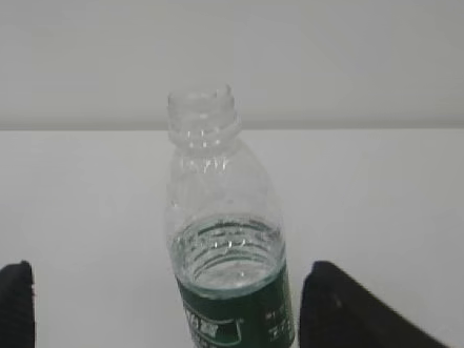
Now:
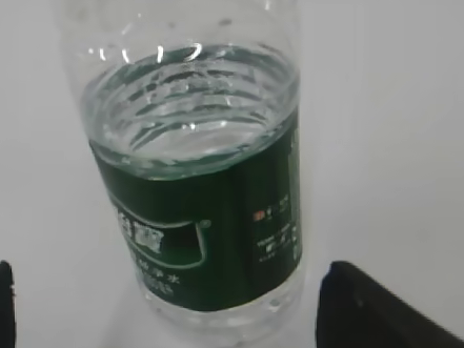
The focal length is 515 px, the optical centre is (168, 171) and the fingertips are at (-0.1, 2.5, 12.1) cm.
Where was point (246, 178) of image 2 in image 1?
[261, 296]
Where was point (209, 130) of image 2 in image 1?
[239, 267]
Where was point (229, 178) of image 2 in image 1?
[253, 297]
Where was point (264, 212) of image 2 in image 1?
[271, 314]
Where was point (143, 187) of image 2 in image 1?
[206, 302]
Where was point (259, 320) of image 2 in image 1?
out of view
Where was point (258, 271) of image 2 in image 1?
[269, 347]
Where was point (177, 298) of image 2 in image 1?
out of view
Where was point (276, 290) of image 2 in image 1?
out of view
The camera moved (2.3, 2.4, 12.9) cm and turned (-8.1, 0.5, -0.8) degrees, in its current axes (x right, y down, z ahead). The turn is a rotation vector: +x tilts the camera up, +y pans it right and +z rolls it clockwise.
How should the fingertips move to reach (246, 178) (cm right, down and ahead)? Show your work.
Match in image 1: (261, 296)
Lens distortion: small
Corrected for the turn = (261, 296) rotated by (8.1, -0.5, 0.8) degrees = (253, 222)
Parallax in y = 222 - 178 = 44 px
Pixels from centre = 222 - 171 = 51 px
Depth = (focal length × move down - pixels from centre × move ahead) / parallax = (515 × 2.4 - 51 × 12.9) / 44 = (1236 - 657.9) / 44 = 578.1 / 44 = 13.1 cm
Right of the camera = (x - centre x) × depth / focal length = (246 - 168) × 13.1 / 515 = 2.0 cm
Down from the camera = (y - centre y) × depth / focal length = (178 - 171) × 13.1 / 515 = 0.2 cm
From the fingertips = (right, down, depth) - fingertips = (2.0, 0.2, 13.1) - (-0.1, 2.5, 12.1) = (2.1, -2.3, 1.0) cm
Would the fingertips close on that exact spot? no
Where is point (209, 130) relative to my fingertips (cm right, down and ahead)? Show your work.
Match in image 1: (239, 267)
Lens distortion: small
Corrected for the turn = (239, 267) rotated by (8.1, -0.5, 0.8) degrees = (232, 194)
Parallax in y = 194 - 130 = 64 px
Pixels from centre = 194 - 171 = 23 px
Depth = (focal length × move down - pixels from centre × move ahead) / parallax = (515 × 2.4 - 23 × 12.9) / 64 = (1236 - 296.7) / 64 = 939.3 / 64 = 14.7 cm
Right of the camera = (x - centre x) × depth / focal length = (209 - 168) × 14.7 / 515 = 1.2 cm
Down from the camera = (y - centre y) × depth / focal length = (130 - 171) × 14.7 / 515 = -1.2 cm
From the fingertips = (right, down, depth) - fingertips = (1.2, -1.2, 14.7) - (-0.1, 2.5, 12.1) = (1.3, -3.7, 2.6) cm
Would the fingertips close on that exact spot? no
